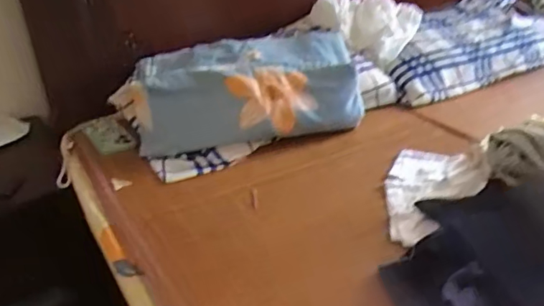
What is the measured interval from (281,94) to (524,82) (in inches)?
28.16

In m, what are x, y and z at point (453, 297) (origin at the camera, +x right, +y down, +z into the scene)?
(0.228, 0.181, 0.647)

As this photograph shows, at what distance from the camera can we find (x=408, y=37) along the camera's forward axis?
1368 millimetres

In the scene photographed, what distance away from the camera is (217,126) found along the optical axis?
1.087m

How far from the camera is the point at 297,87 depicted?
3.585 feet

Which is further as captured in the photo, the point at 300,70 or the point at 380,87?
the point at 380,87

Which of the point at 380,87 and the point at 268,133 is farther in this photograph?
the point at 380,87

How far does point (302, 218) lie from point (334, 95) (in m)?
0.324

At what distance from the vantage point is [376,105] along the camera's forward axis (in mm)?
1244

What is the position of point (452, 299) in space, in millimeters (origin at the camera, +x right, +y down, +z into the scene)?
(225, 183, 645)

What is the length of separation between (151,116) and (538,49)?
1.077m

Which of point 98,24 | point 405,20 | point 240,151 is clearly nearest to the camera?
point 240,151

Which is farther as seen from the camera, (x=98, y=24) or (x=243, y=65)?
(x=98, y=24)

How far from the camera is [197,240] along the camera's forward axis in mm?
891

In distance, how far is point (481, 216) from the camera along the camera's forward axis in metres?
0.796

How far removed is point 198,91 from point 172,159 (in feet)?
0.475

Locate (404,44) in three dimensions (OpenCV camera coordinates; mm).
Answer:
(340, -279, 1331)

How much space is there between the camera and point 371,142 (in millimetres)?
1119

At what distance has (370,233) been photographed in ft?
2.780

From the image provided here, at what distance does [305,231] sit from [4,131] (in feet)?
2.425

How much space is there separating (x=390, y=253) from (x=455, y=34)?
84.6 centimetres

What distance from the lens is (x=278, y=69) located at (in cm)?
111.0

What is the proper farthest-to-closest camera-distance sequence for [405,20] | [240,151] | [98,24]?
[405,20]
[98,24]
[240,151]
